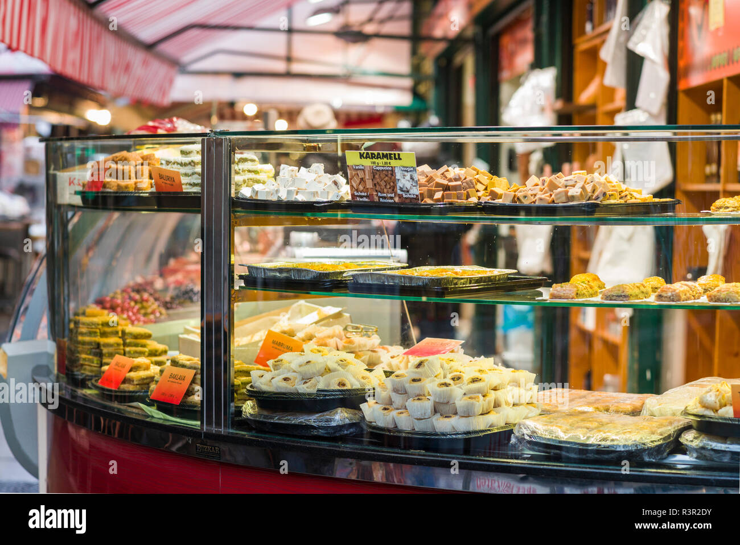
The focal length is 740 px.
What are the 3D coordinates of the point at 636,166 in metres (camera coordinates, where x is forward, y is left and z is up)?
(2.71, -0.97, 0.39)

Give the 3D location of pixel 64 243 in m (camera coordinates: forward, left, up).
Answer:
(3.21, 1.32, 0.13)

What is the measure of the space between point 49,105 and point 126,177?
37.5 ft

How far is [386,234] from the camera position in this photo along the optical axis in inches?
117

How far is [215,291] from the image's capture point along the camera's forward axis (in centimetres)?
254

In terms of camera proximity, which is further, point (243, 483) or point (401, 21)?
point (401, 21)

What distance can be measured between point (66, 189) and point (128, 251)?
1050mm

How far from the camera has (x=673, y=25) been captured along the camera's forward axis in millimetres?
4621

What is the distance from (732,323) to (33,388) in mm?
3502

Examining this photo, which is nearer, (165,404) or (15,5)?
(165,404)

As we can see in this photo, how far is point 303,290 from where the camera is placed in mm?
2533

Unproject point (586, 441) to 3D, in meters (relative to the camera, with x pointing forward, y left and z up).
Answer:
(2.26, -0.66, -0.51)

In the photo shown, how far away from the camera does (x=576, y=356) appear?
5367mm

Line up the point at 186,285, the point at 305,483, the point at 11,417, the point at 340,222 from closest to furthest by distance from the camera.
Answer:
the point at 305,483
the point at 340,222
the point at 11,417
the point at 186,285

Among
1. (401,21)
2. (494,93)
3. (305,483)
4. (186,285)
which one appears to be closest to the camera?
(305,483)

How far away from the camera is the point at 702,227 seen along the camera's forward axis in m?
2.60

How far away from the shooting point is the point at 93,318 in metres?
3.19

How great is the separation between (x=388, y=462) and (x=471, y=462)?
0.84 ft

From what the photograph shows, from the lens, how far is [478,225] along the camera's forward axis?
340cm

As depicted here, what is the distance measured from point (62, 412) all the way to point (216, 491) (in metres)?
0.84

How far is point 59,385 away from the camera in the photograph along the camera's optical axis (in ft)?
10.3

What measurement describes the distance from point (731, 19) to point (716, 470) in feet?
9.19

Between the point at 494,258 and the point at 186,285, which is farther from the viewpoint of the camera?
the point at 186,285
